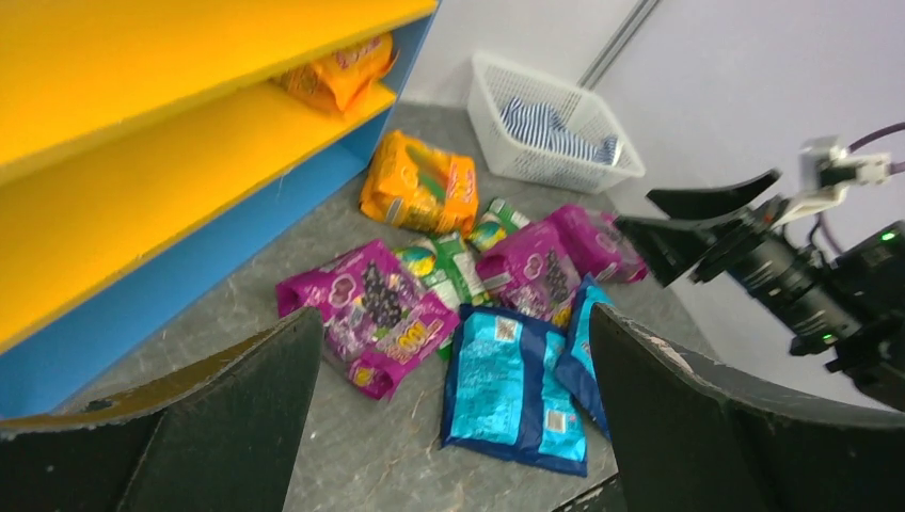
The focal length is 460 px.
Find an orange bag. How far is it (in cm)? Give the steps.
Pixel: (419, 192)
Opposite edges: (369, 169), (477, 205)
Size in pixels = √((477 − 369)² + (205 − 169)²) = 114 px
True size ≈ 16.4 cm
Distance from the camera = focal length × true size / size in pixels = 460 × 16.4 / 114 = 66.2 cm
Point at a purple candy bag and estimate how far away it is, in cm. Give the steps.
Pixel: (391, 322)
Opposite edges: (320, 268), (419, 363)
Size in pixels = √((419 − 320)² + (363 − 268)²) = 137 px
True size ≈ 14.5 cm
Distance from the camera = focal length × true size / size in pixels = 460 × 14.5 / 137 = 48.7 cm
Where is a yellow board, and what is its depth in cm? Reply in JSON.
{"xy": [108, 207], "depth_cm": 34.7}
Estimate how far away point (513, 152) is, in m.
0.775
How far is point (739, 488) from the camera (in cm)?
6.9
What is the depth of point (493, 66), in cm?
89.8
